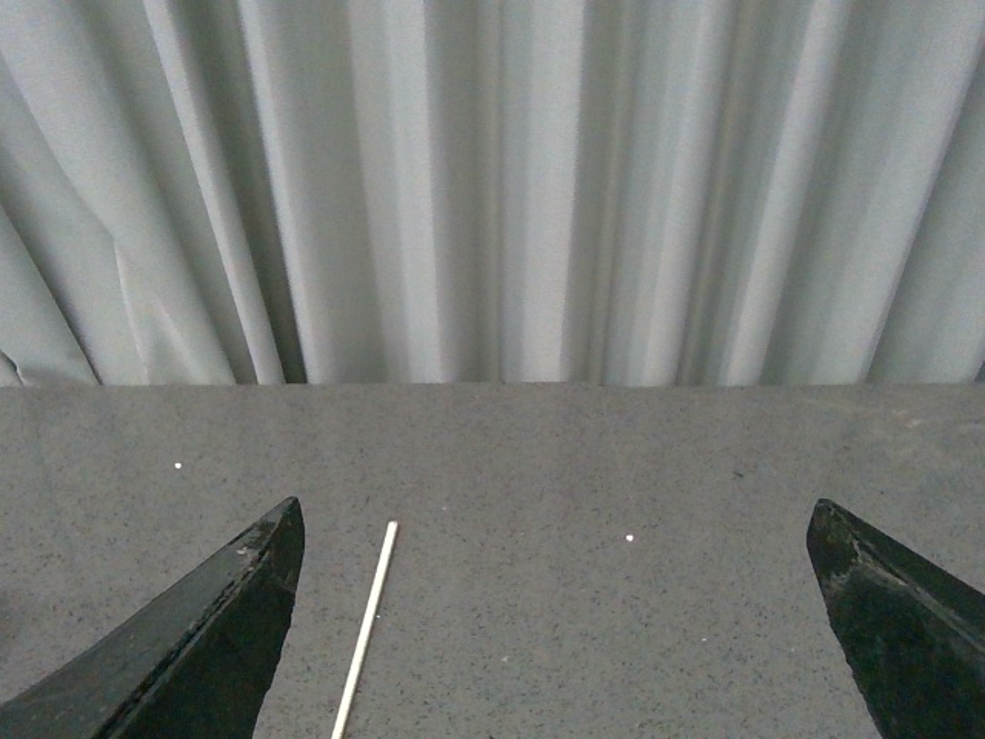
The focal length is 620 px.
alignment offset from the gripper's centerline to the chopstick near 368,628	9.3cm left, then 28.4cm down
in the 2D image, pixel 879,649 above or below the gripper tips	below
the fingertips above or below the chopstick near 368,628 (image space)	above
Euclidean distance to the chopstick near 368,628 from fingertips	35.7cm
